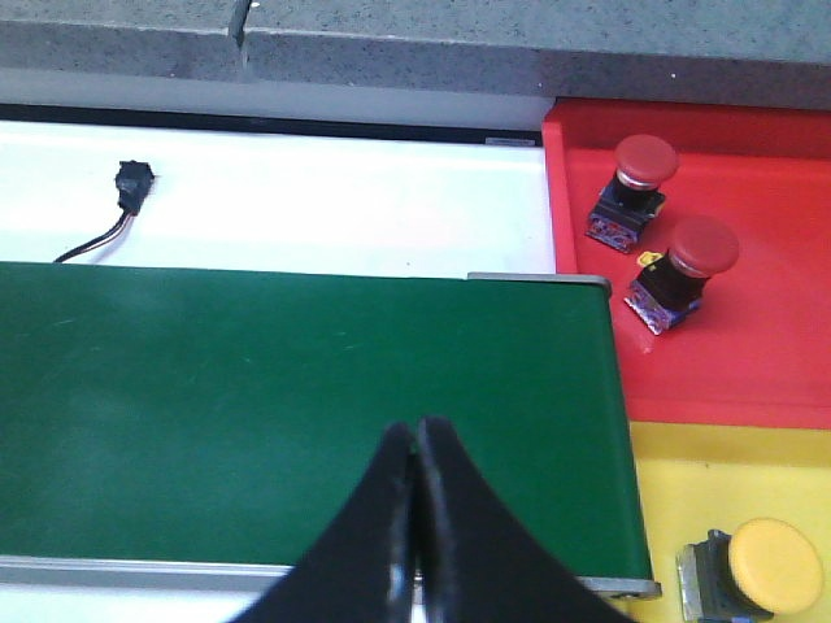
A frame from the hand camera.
- the smooth yellow plastic button at [774, 563] distance along gripper axis: 11 cm
- the smooth yellow plastic button at [774, 563] left-right relation to gripper: right
- required lateral move for the yellow tray at [705, 476]: right
- the red button at [647, 158] lateral side: right
